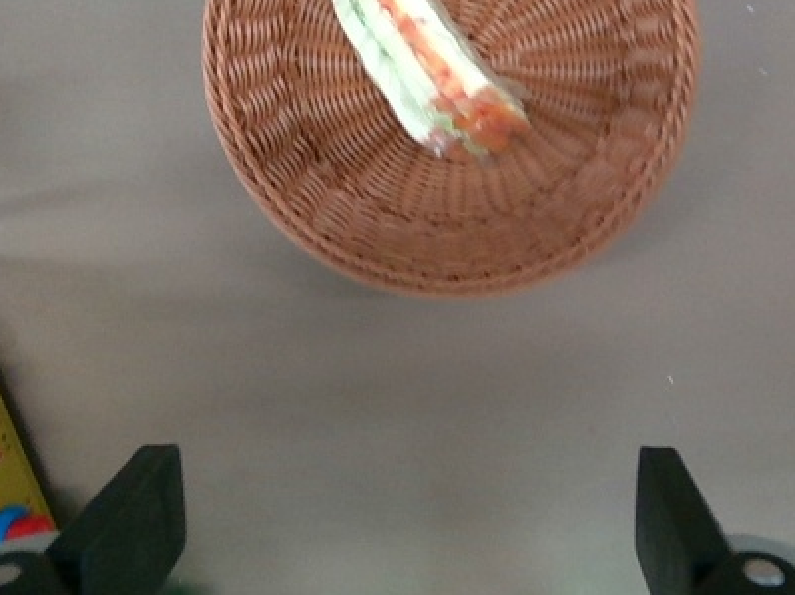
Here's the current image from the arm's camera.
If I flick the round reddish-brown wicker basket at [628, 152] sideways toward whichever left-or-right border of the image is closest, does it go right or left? right
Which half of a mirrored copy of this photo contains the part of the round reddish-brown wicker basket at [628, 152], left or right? left
